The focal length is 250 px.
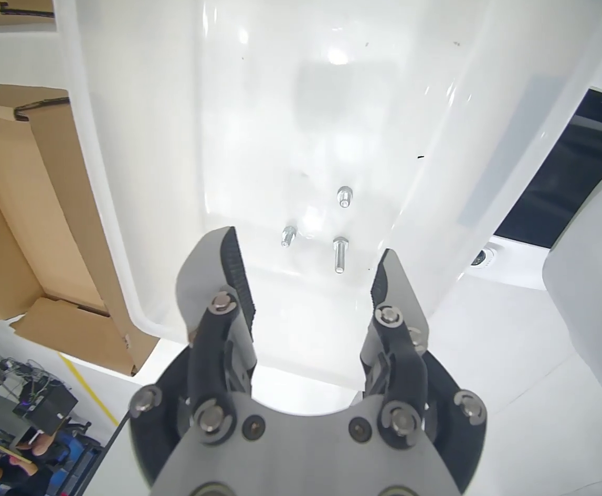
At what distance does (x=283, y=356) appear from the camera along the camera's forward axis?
0.21m

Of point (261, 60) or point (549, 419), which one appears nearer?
point (261, 60)

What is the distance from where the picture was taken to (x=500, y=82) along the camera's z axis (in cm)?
14.7

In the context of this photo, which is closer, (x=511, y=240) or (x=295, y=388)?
(x=295, y=388)

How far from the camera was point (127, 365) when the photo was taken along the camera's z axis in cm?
32.6

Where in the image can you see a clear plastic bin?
[136,267]

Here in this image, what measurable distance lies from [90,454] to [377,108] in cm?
564.2

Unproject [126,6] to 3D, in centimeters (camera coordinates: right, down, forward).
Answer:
(-12.0, -16.5, 16.0)

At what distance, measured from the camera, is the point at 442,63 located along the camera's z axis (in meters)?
0.15

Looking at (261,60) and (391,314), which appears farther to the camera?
(261,60)

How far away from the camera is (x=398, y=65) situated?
15.4 cm

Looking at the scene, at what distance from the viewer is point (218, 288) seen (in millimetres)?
99

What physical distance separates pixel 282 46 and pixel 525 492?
4.39 meters

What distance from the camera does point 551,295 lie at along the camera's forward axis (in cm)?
24.2

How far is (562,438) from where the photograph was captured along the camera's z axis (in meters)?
1.61

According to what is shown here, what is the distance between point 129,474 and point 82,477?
4.92 meters

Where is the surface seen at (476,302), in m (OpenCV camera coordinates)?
(0.758, 0.236, 1.038)

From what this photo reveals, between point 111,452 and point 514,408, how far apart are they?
6.857 ft
